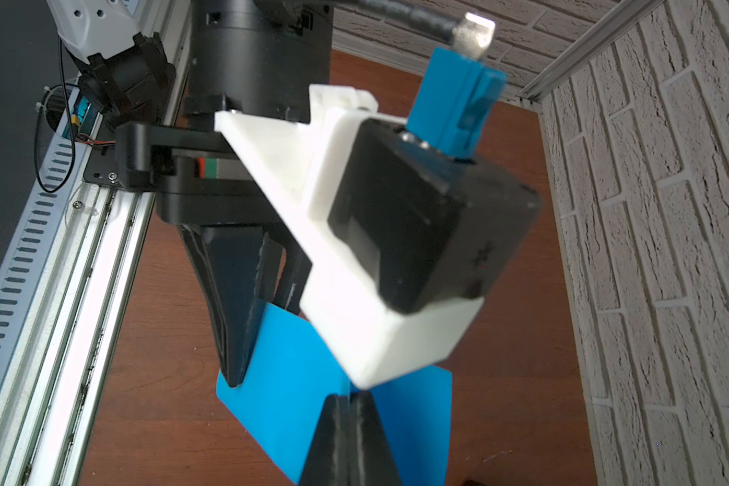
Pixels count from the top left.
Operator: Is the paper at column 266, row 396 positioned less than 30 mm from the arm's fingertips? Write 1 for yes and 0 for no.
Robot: 0
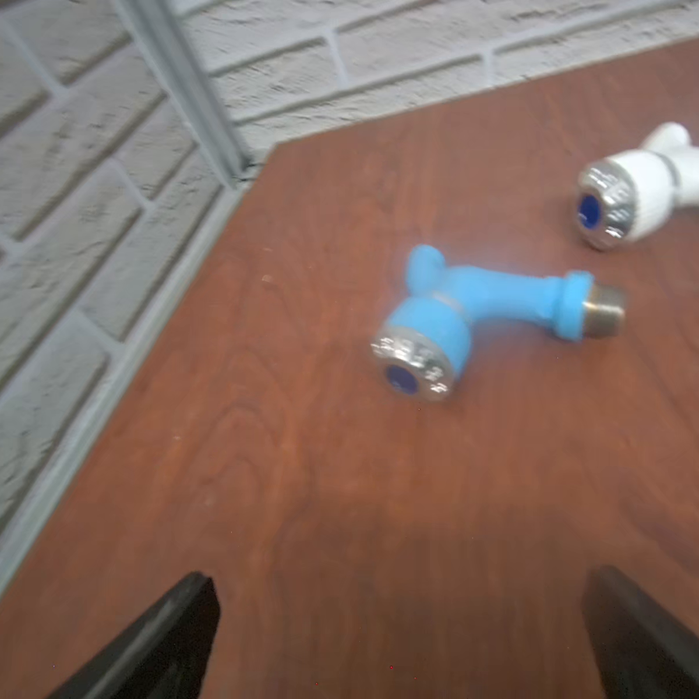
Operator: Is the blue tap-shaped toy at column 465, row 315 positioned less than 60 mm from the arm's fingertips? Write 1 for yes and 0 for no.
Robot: 0
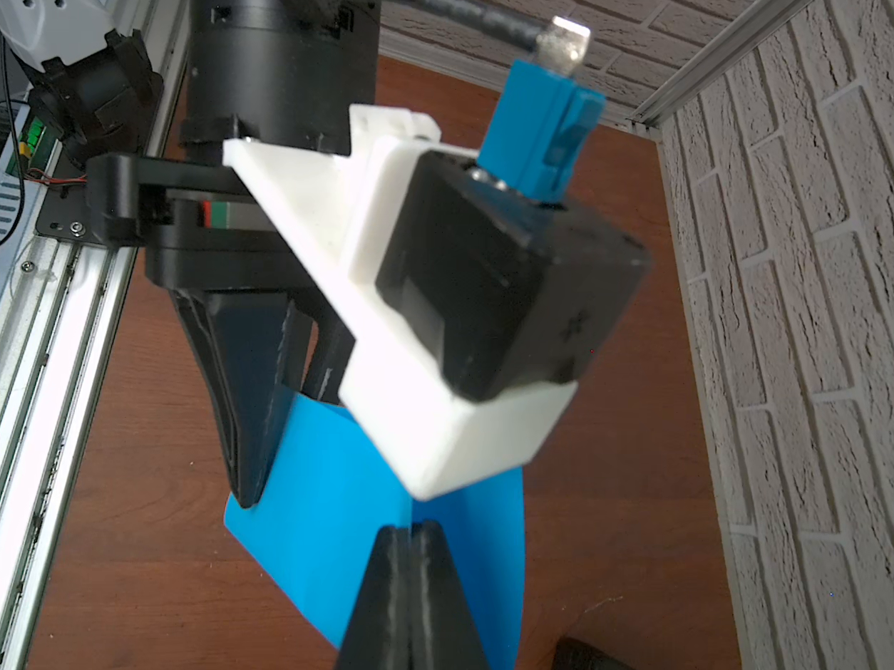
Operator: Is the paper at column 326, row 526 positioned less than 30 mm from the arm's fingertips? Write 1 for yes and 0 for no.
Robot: 0
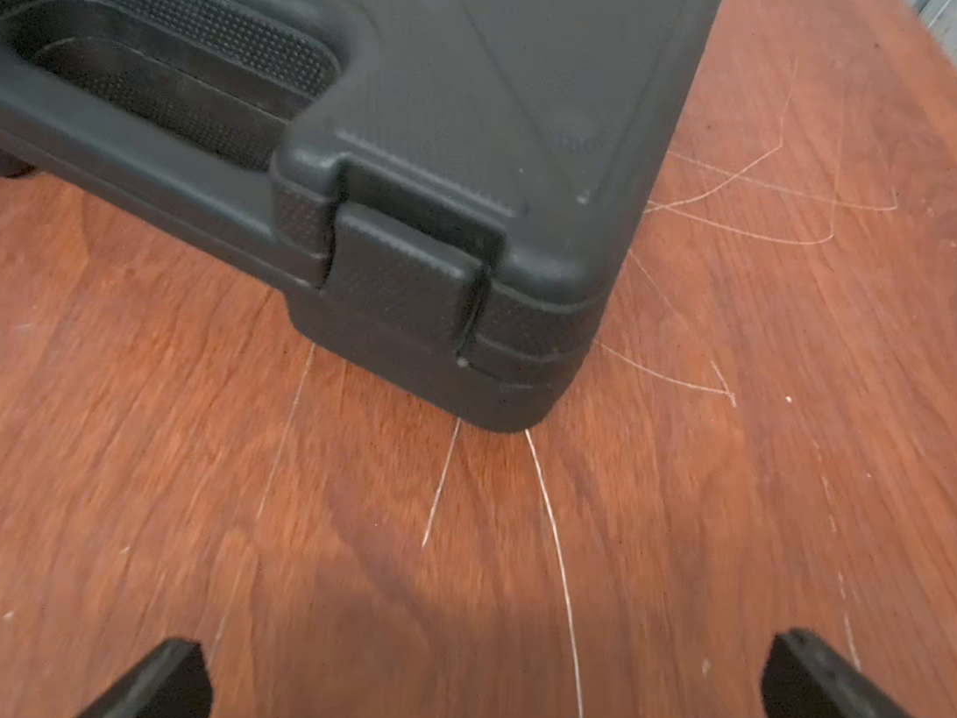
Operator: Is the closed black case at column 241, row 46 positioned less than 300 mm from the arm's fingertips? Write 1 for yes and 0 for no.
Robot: 1
